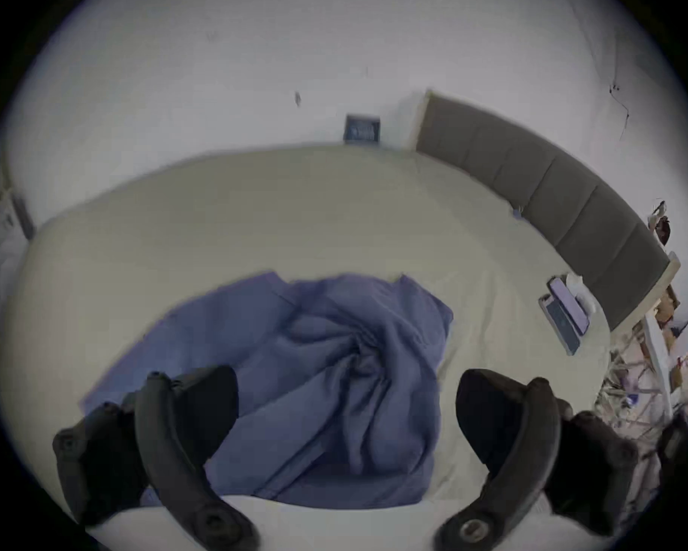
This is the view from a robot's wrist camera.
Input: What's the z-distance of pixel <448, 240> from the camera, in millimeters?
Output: 395 mm
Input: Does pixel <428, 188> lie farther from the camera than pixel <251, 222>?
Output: Yes
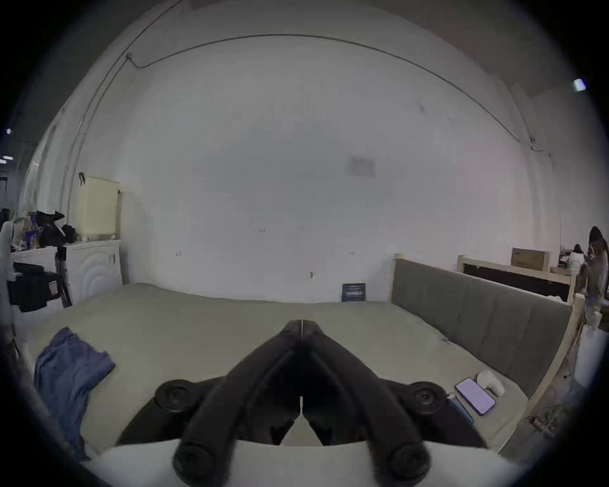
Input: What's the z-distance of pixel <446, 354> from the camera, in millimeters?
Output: 464 mm
